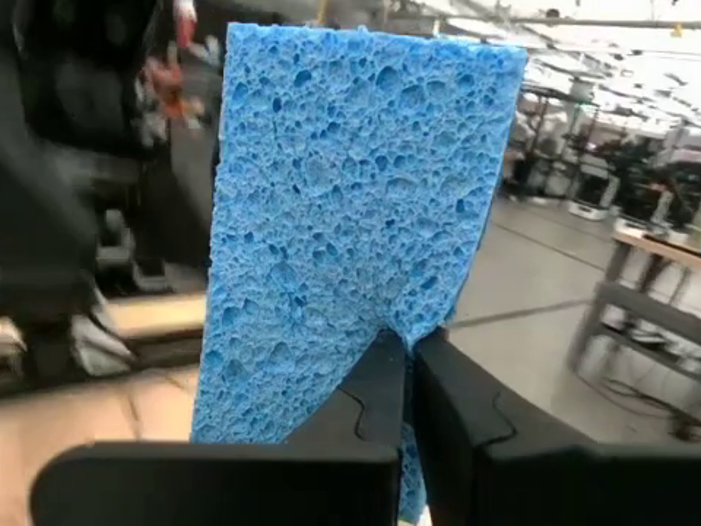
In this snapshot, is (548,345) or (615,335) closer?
(615,335)

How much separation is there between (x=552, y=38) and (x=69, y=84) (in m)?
6.391

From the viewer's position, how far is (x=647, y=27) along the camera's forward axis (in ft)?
16.112

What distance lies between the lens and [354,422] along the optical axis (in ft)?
0.207

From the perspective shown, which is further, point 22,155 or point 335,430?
point 22,155

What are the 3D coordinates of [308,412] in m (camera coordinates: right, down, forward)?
(-0.010, 0.036, 0.115)

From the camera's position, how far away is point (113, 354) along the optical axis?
560 millimetres

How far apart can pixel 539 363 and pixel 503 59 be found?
9.264 feet

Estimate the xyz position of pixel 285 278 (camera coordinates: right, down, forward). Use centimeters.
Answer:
(-1.5, 0.4, 11.0)

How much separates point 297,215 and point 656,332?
9.985ft

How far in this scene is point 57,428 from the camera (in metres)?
0.473

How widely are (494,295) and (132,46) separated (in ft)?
11.525

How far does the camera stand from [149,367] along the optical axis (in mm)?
577

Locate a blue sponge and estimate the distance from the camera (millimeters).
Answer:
(352, 249), 107 millimeters

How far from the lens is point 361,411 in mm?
66

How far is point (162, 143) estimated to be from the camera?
0.204 metres

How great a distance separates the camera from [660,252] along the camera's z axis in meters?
2.258

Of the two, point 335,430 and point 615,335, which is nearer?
point 335,430
